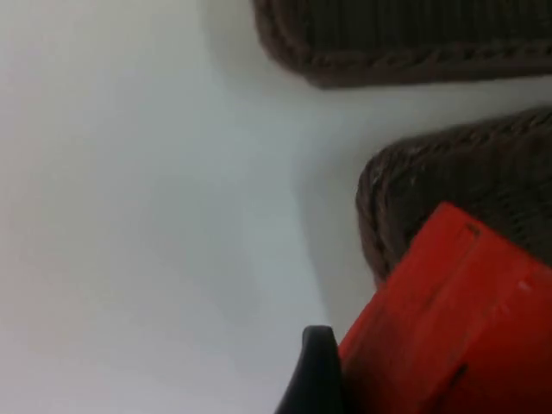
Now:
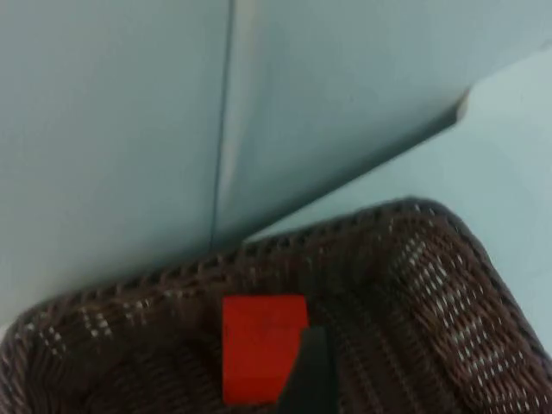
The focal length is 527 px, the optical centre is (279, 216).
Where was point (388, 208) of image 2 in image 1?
out of view
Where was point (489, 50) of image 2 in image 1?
out of view
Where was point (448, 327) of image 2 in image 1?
out of view
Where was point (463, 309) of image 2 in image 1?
out of view
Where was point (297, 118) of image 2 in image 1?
out of view
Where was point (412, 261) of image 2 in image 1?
out of view
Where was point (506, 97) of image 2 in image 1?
out of view
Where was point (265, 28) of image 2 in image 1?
out of view
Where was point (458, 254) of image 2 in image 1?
out of view
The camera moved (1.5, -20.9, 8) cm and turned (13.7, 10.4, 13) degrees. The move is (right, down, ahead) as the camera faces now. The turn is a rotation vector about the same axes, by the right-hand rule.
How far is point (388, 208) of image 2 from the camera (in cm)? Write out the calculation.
In image 1: out of view, so can't triangulate
Depth by eye: about 35.0 cm
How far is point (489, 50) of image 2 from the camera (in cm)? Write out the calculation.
In image 1: out of view, so can't triangulate
Depth by eye: about 46.2 cm
